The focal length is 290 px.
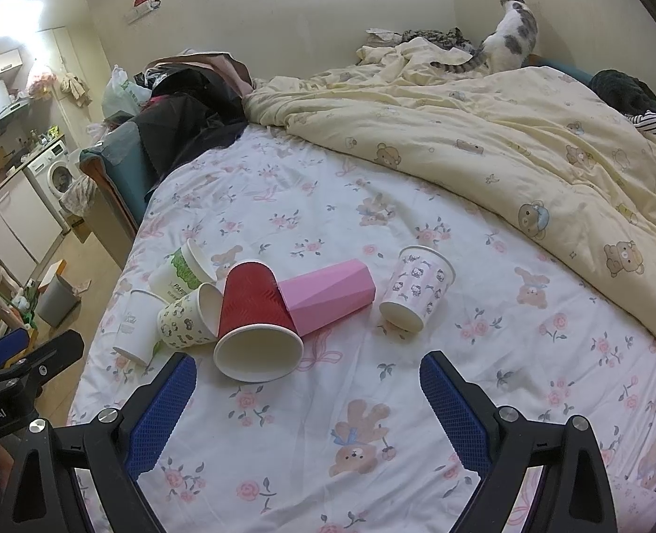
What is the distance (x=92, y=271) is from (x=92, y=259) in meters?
0.168

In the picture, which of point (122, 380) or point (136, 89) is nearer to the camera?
point (122, 380)

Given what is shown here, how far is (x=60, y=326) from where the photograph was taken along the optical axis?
1025mm

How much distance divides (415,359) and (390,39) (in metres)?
1.580

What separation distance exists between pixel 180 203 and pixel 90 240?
1.742 metres

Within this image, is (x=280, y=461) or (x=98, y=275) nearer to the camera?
(x=280, y=461)

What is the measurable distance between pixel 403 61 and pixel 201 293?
123.1cm

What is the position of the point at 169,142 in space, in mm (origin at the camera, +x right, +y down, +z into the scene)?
(-446, -363, 687)

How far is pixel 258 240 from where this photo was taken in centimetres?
44.2

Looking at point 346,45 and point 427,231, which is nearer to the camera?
point 427,231

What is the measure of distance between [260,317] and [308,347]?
3.10 inches

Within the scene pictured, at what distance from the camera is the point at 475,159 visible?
0.398 metres

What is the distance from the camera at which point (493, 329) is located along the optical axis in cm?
27.0

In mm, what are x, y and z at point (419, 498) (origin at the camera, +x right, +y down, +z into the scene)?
(79, 188, 171)

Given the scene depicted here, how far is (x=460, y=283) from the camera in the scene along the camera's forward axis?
1.046 feet

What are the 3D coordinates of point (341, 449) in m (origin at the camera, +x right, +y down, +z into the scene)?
(0.014, 0.159, 0.217)

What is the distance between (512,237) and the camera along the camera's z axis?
1.141 feet

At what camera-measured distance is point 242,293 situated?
0.930ft

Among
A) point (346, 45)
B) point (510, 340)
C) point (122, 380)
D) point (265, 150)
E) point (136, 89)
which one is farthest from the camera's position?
point (346, 45)

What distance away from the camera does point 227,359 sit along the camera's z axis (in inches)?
9.94

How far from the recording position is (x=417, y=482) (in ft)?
0.596

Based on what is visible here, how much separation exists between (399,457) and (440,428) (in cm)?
4.5

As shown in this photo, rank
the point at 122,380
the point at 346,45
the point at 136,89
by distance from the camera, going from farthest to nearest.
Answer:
1. the point at 346,45
2. the point at 136,89
3. the point at 122,380
